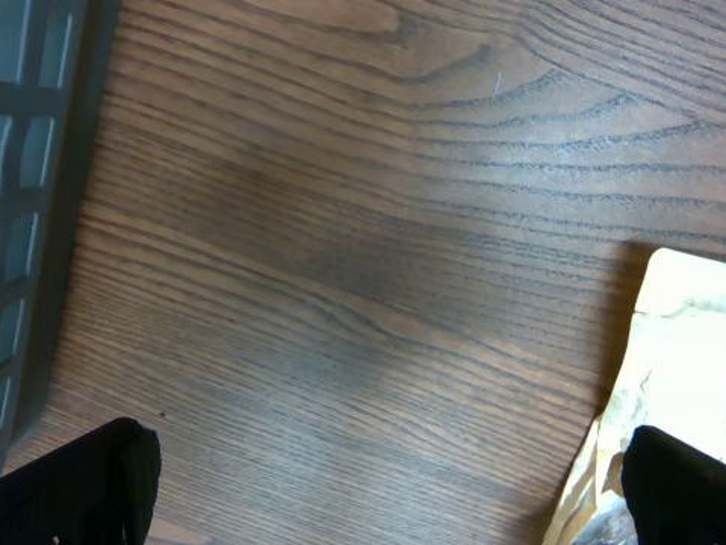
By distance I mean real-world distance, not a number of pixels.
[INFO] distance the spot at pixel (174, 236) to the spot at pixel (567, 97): 19.0 centimeters
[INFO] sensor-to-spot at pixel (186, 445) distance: 26.4 centimeters
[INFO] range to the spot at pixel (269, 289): 23.9 centimeters
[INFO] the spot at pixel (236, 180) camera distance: 22.9 centimeters
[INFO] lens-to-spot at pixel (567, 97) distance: 20.6 centimeters
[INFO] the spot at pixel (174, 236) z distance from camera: 23.8 centimeters
